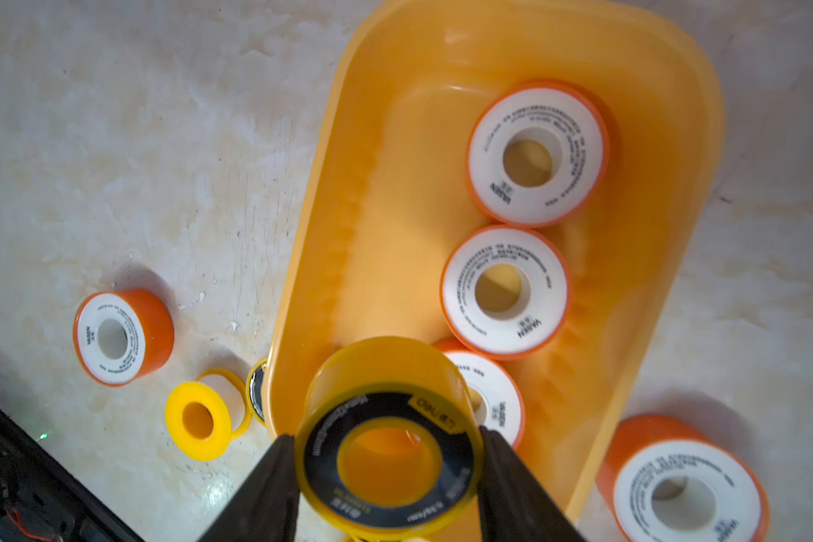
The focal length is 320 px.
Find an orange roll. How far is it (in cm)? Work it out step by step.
Location: (122, 323)
Endpoints: (74, 343), (173, 331)
Size in the image = sqrt((173 - 74)**2 + (343 - 331)**2) = 100 px
True size ~ 7.8 cm
Distance = focal length * true size / size in the image = 320 * 7.8 / 100 = 25.0 cm
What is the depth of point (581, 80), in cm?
16.3
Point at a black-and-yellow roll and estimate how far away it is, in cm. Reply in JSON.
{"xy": [375, 470], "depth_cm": 9.9}
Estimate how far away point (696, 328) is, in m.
0.185
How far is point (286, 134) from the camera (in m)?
0.231
